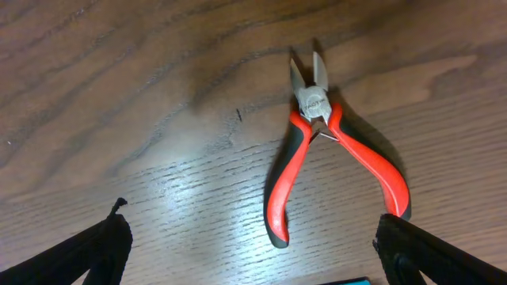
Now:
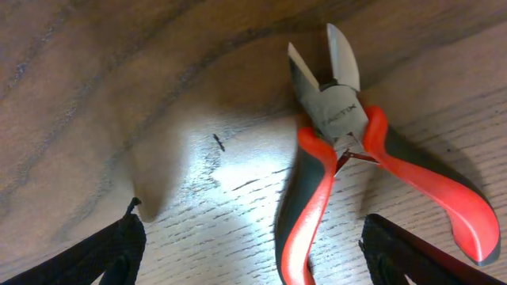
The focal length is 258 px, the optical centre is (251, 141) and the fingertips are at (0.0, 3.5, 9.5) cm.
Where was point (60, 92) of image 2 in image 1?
[147, 68]
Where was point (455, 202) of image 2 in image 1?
[388, 179]
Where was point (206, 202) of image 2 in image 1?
[221, 158]
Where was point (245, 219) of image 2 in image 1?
[245, 175]
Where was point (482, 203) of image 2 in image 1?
[404, 183]
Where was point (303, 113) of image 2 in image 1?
[295, 102]
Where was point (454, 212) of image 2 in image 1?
[388, 188]
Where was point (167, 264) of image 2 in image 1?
[183, 206]
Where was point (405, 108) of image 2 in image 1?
[355, 108]
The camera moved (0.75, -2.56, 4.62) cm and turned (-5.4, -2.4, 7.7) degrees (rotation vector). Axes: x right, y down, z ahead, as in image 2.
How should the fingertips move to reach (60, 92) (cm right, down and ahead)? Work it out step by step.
Same point in image 1: (147, 68)
Lens distortion: small
Without the rotation = (147, 68) rotated by (5.4, 2.4, -7.7) degrees = (146, 57)
Parallax in x = 146 − 60 = 86 px
Pixels from centre = 146 − 251 = -105 px
Depth = (focal length × move right − pixels from centre × move ahead) ÷ parallax = (258 × 0.75 − (-105) × 4.62) ÷ 86 = (193.5 − (-485.1)) ÷ 86 = 678.6 ÷ 86 = 7.9 cm
Right of the camera = (x − centre x) × depth ÷ focal length = (60 − 251) × 7.9 ÷ 258 = -5.8 cm
Down from the camera = (y − centre y) × depth ÷ focal length = (92 − 141) × 7.9 ÷ 258 = -1.5 cm
From the fingertips = (right, down, depth) − fingertips = (-5.8, -1.5, 7.9) − (0.0, 3.5, 9.5) = (-5.8, -5.0, -1.6) cm
Between the fingers? no
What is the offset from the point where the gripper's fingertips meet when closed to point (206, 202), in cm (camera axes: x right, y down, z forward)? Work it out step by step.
Same point in image 1: (221, 158)
Lens distortion: small
Without the rotation = (221, 158) rotated by (5.4, 2.4, -7.7) degrees = (233, 137)
Parallax in y = 137 − 202 = -65 px
Pixels from centre = 137 − 141 = -4 px
Depth = (focal length × move down − pixels from centre × move ahead) ÷ parallax = (258 × (-2.56) − (-4) × 4.62) ÷ (-65) = (-660.48 − (-18.48)) ÷ (-65) = -642 ÷ (-65) = 9.9 cm
Right of the camera = (x − centre x) × depth ÷ focal length = (206 − 251) × 9.9 ÷ 258 = -1.7 cm
Down from the camera = (y − centre y) × depth ÷ focal length = (202 − 141) × 9.9 ÷ 258 = 2.3 cm
From the fingertips = (right, down, depth) − fingertips = (-1.7, 2.3, 9.9) − (0.0, 3.5, 9.5) = (-1.7, -1.2, 0.4) cm
Between the fingers? maybe
